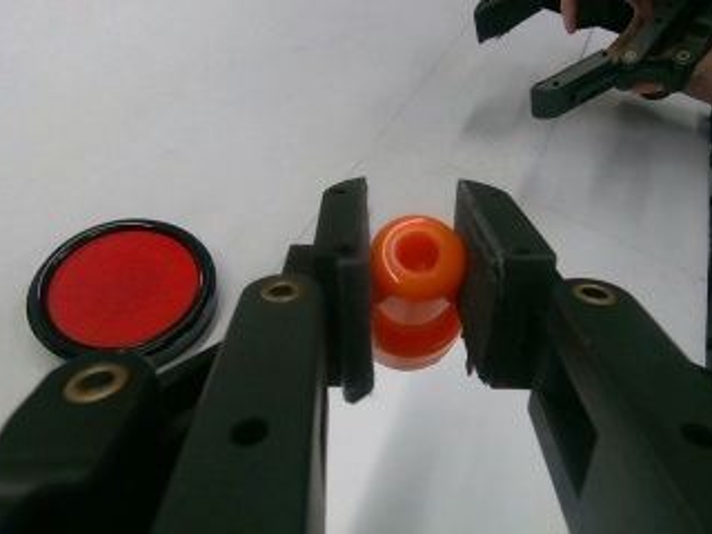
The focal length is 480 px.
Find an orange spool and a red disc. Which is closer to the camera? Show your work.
Orange spool: pixel (419, 261), depth: about 10.4 cm
Red disc: pixel (123, 283), depth: about 19.1 cm
Comparison: 10.4 < 19.1
Closer: orange spool
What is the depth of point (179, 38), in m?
0.311
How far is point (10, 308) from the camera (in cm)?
18.9
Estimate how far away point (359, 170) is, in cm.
26.8
